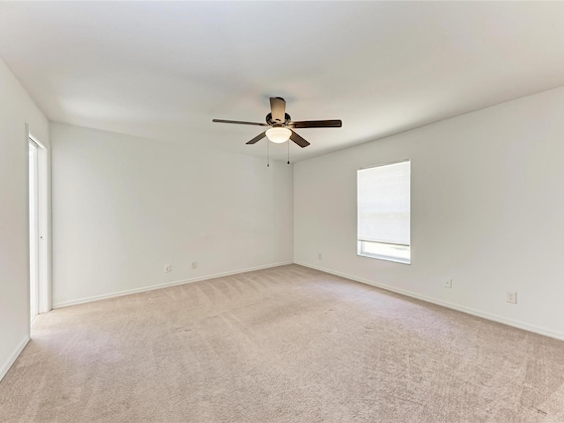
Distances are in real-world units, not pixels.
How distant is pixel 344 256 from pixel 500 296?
2312mm

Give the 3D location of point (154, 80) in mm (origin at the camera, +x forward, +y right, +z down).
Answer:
(2229, -1140, -1171)

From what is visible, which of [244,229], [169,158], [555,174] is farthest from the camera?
[244,229]

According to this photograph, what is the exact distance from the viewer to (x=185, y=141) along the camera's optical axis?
4.13 metres

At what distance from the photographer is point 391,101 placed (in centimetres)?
262

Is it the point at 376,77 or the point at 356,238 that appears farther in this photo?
the point at 356,238

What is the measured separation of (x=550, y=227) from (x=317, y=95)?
268 centimetres

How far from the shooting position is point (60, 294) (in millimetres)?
3371

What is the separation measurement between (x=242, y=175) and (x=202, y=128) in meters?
1.62

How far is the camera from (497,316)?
2.70 metres

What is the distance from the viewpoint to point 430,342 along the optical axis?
231cm

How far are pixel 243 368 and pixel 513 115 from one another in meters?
3.68

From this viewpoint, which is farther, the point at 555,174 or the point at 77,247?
the point at 77,247

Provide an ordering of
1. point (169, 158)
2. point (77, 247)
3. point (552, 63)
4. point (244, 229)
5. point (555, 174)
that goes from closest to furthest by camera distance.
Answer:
point (552, 63) → point (555, 174) → point (77, 247) → point (169, 158) → point (244, 229)

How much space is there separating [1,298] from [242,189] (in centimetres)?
357

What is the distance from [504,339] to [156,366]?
320cm

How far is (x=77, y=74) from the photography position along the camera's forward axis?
2145mm

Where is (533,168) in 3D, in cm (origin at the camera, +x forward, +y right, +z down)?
(248, 261, -45)

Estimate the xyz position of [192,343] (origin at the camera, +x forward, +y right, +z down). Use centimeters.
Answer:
(237, -86, 126)

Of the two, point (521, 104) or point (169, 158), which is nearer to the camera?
point (521, 104)

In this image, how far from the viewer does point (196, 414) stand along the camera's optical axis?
1533 mm

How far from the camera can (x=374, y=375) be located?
6.09 ft

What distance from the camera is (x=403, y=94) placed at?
8.08 ft
